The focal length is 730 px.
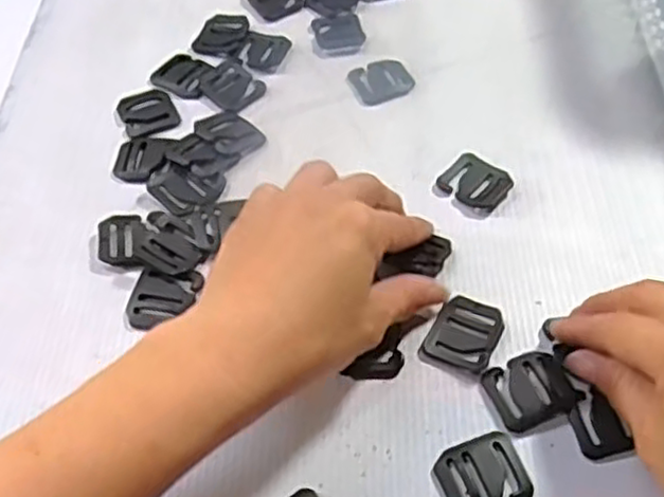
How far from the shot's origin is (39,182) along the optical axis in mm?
399

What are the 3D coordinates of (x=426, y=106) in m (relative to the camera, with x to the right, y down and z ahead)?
(0.055, -0.084, 0.427)

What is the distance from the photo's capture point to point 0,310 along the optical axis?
0.350 meters

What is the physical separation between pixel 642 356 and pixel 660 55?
26.1cm

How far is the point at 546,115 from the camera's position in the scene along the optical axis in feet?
1.377

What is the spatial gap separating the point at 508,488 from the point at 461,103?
22.7 cm

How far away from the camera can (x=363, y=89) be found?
0.436 metres

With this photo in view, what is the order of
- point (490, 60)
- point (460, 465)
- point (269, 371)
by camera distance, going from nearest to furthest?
point (269, 371) < point (460, 465) < point (490, 60)

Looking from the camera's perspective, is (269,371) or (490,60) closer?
(269,371)

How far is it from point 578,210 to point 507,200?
0.122ft

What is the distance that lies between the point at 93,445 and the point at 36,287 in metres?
0.151

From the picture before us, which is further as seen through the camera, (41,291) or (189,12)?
(189,12)

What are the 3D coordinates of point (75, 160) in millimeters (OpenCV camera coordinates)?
(-140, -48, 406)

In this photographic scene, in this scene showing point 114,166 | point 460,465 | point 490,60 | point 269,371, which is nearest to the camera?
point 269,371

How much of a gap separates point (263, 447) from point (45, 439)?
9.9 centimetres

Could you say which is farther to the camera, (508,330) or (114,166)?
(114,166)

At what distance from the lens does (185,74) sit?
44.5 cm

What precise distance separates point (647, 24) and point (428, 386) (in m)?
0.302

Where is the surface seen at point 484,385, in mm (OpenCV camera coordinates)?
(67, 61, 320)

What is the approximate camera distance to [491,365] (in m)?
0.323

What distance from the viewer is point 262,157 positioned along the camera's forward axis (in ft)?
1.336

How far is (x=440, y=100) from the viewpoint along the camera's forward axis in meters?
0.430

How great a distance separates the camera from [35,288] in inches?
14.02
